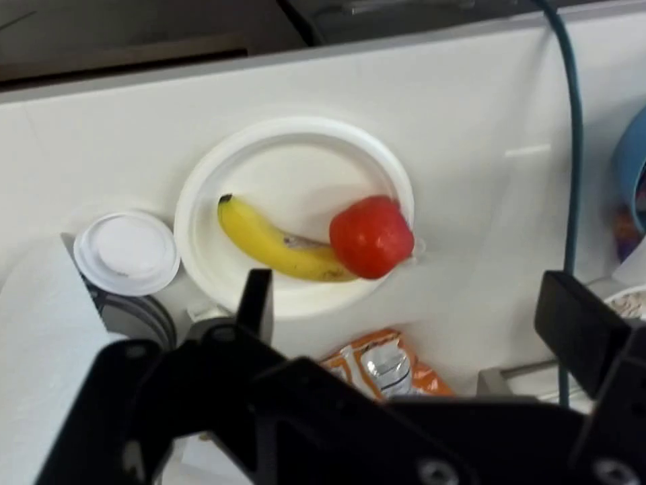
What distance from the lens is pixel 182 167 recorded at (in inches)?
17.08

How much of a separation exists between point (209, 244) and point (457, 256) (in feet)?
0.869

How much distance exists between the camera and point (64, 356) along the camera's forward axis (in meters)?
0.361

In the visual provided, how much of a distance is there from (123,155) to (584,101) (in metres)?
0.420

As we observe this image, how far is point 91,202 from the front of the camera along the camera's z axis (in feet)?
1.433

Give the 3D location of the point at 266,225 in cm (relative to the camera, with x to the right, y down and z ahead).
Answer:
(-5.1, -1.5, 44.9)

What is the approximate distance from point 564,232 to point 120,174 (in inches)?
18.15

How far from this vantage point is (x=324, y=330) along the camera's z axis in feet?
1.863

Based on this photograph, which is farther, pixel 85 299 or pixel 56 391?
pixel 85 299

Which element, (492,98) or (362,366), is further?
(362,366)

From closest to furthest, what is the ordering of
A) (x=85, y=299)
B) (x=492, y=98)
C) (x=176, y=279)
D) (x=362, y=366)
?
1. (x=85, y=299)
2. (x=492, y=98)
3. (x=176, y=279)
4. (x=362, y=366)

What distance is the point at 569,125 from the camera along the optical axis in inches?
18.80

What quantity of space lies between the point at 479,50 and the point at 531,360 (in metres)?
0.422

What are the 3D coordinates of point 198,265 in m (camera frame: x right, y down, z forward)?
(-0.118, 0.021, 0.464)

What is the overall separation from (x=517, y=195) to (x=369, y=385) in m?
0.257

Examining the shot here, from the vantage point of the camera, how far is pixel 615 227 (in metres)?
0.556

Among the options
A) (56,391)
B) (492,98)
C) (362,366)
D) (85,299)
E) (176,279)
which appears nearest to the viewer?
(56,391)

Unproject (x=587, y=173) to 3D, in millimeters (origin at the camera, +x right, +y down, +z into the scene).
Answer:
(270, -71, 512)

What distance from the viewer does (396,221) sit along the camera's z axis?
0.439 metres

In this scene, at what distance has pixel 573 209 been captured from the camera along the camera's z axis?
44.3cm

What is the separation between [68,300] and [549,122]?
45.7 cm

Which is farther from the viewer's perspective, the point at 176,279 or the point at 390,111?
the point at 176,279

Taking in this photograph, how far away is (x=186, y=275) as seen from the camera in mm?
496
